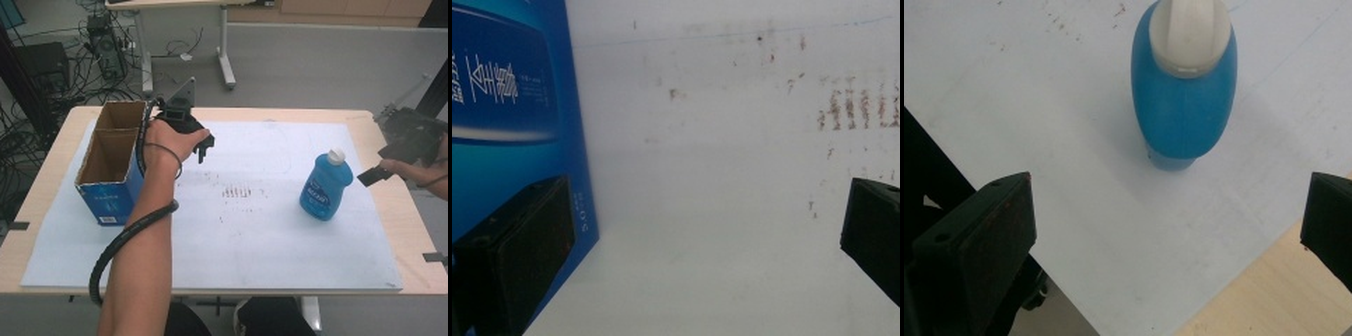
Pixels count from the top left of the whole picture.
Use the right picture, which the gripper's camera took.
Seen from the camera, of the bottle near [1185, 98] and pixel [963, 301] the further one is the bottle near [1185, 98].
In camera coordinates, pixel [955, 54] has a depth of 339 millimetres.
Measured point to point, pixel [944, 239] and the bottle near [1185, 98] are 111 millimetres apart.
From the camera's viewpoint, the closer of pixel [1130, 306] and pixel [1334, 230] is pixel [1334, 230].
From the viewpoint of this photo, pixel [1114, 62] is 319 millimetres away.
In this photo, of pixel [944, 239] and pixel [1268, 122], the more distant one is pixel [1268, 122].
